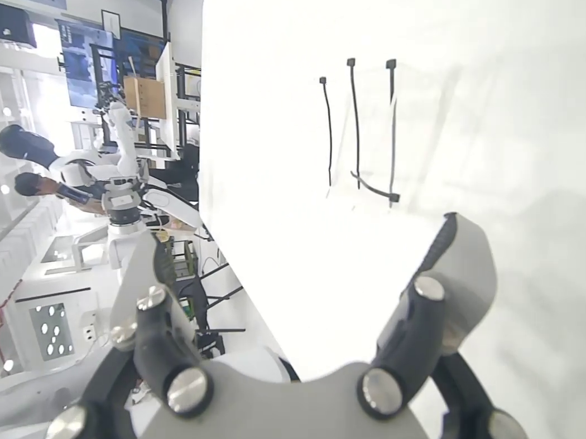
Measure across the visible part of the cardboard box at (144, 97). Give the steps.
Physical span ≈ 23.4 cm
Opposite edges: (143, 116), (146, 78)
Apparent span = √((146 − 143)² + (116 − 78)²) = 38 px
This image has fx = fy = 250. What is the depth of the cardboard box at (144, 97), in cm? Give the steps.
Depth = focal length × physical span ÷ apparent span = 250 × 23.4 ÷ 38 = 153.9 cm
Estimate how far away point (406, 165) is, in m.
0.186
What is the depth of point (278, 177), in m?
0.351
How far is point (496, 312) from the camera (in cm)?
14.3
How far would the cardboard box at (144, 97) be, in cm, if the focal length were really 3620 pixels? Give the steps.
Depth = focal length × physical span ÷ apparent span = 3620 × 23.4 ÷ 38 = 2229.2 cm
